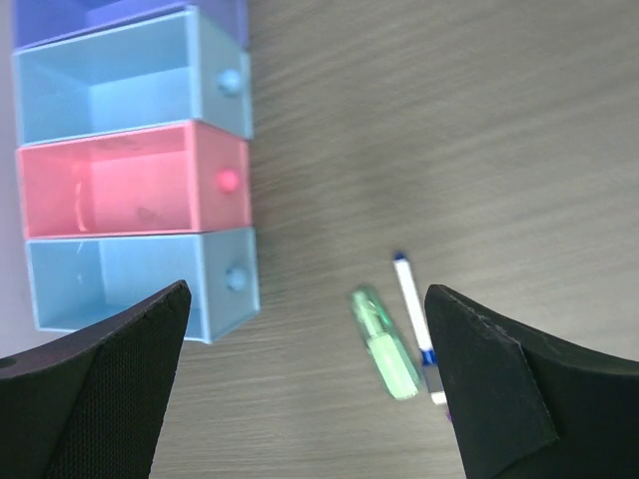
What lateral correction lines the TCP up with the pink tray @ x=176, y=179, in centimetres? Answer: 12.3 cm left
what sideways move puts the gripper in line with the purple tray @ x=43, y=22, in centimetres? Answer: 22.8 cm left
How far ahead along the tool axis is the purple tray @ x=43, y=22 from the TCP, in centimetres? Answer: 27.2 cm
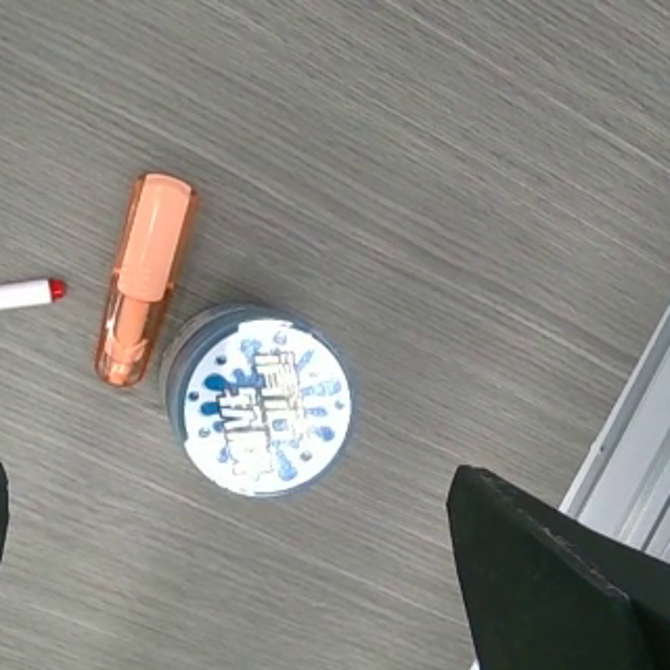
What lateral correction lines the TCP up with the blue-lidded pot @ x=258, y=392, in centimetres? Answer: 0.9 cm right
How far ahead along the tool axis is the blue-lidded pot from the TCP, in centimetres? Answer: 9.4 cm
